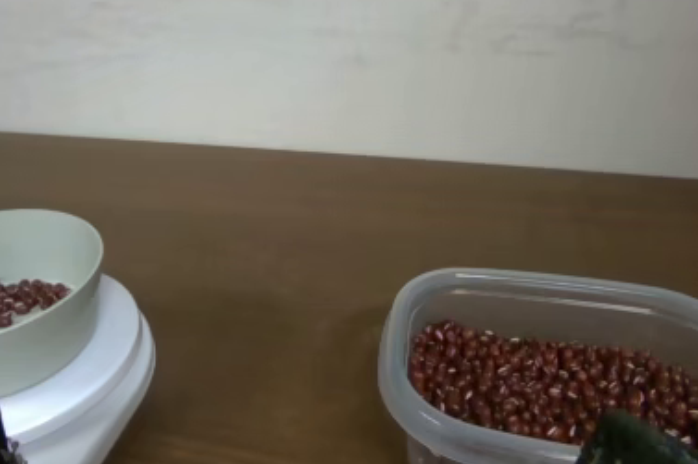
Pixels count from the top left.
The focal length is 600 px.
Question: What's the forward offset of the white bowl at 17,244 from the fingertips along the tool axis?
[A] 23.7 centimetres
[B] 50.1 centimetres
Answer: A

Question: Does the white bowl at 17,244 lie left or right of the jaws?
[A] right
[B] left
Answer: B

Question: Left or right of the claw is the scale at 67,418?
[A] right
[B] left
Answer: B

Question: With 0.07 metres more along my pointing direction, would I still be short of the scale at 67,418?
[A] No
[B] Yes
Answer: B

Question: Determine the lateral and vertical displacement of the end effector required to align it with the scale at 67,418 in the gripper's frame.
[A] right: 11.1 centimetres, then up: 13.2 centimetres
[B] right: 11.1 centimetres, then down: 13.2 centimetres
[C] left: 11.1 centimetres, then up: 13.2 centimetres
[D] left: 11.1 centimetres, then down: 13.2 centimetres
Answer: D

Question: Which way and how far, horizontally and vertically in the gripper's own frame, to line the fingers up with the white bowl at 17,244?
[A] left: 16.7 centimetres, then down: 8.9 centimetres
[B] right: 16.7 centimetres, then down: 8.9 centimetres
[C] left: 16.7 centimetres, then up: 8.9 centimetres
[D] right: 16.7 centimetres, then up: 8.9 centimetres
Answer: A

